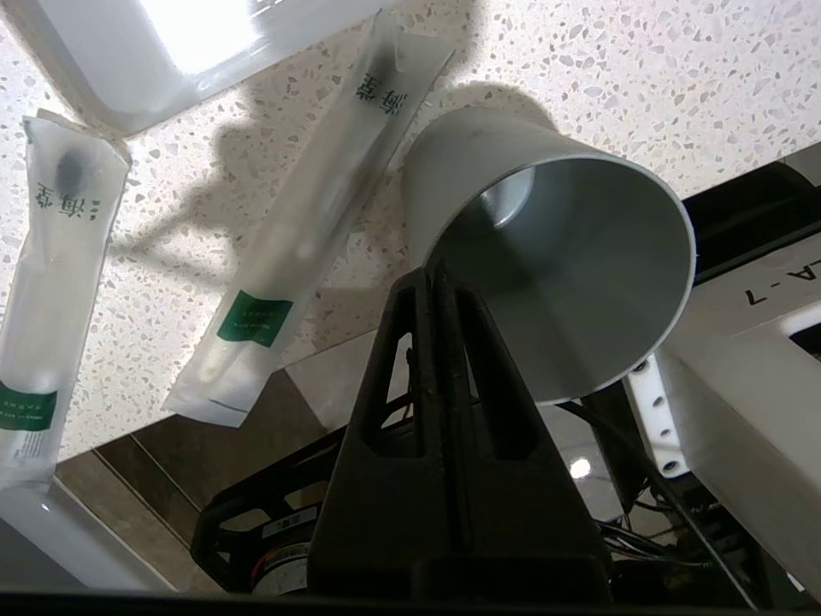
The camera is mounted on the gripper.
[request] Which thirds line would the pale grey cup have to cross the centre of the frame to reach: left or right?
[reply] Left
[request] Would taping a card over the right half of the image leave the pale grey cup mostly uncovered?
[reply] No
